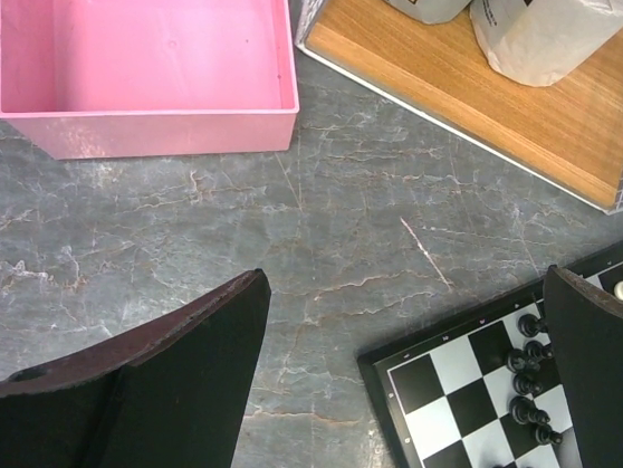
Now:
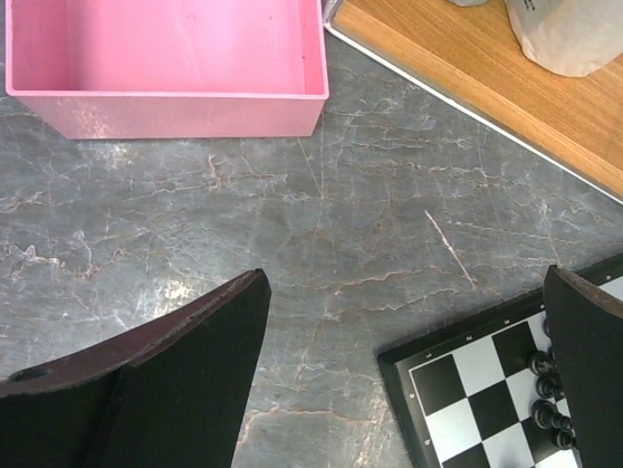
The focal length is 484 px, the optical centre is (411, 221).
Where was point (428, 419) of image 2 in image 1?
[407, 418]
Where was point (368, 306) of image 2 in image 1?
[347, 310]
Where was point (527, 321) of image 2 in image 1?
[502, 320]
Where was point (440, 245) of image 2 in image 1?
[416, 250]
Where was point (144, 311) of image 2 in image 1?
[130, 320]
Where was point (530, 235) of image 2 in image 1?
[504, 238]
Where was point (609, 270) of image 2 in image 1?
[582, 269]
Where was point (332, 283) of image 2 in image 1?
[311, 289]
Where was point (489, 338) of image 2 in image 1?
[465, 338]
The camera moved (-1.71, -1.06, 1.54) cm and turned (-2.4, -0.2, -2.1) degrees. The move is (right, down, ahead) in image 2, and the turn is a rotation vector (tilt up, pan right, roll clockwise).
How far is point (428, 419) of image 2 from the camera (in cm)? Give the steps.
Same point in image 1: (407, 418)
Lens distortion: small
With the camera's turn undone = (407, 418) rotated by (2.4, 0.2, 2.1) degrees = (402, 395)
Parallax in x = 402 - 428 = -26 px
Pixels from centre = 402 - 411 = -9 px
Depth = (focal length * move right - pixels from centre * move ahead) / parallax = (484 * (-1.71) - (-9) * 1.54) / (-26) = (-827.64 - (-13.86)) / (-26) = -813.78 / (-26) = 31.3 cm
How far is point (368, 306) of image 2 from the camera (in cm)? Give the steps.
Same point in image 1: (347, 310)
Lens distortion: small
With the camera's turn undone = (347, 310) rotated by (2.4, 0.2, 2.1) degrees = (346, 287)
Parallax in x = 346 - 368 = -22 px
Pixels from centre = 346 - 411 = -65 px
Depth = (focal length * move right - pixels from centre * move ahead) / parallax = (484 * (-1.71) - (-65) * 1.54) / (-22) = (-827.64 - (-100.1)) / (-22) = -727.54 / (-22) = 33.1 cm
